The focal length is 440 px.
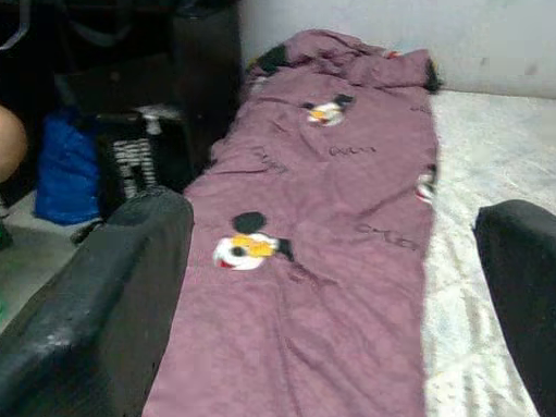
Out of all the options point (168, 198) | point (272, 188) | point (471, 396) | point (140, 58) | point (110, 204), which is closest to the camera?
point (168, 198)

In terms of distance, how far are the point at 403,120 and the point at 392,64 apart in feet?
0.78

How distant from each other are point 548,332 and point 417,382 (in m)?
0.45

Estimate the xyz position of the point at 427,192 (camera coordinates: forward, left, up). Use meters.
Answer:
(0.757, -0.256, 0.028)

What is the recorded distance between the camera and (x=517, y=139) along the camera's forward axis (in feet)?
3.12

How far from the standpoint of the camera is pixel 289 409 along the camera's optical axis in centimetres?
45.7

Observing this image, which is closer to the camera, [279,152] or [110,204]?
[279,152]

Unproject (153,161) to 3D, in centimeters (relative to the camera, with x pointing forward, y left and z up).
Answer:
(118.5, 32.6, 12.4)

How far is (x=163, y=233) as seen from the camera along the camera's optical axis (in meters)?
0.08

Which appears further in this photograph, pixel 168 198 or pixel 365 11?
pixel 365 11

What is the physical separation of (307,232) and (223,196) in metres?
0.19

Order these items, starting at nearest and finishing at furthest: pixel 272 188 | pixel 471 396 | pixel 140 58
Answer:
pixel 471 396 < pixel 272 188 < pixel 140 58

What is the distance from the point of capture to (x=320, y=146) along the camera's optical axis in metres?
0.88

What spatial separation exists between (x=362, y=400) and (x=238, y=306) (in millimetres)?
195

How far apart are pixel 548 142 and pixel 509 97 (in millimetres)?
251

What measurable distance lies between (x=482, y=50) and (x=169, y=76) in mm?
800

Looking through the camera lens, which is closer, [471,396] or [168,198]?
[168,198]

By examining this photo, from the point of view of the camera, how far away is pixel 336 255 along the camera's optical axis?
0.62m

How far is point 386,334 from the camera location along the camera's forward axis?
0.52m

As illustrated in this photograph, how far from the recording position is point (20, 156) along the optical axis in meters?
0.86

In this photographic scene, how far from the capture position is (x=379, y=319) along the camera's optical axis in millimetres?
533

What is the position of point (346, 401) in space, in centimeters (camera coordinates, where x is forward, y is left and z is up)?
(45.5, -6.9, -19.4)

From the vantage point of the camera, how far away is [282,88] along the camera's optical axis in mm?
1096
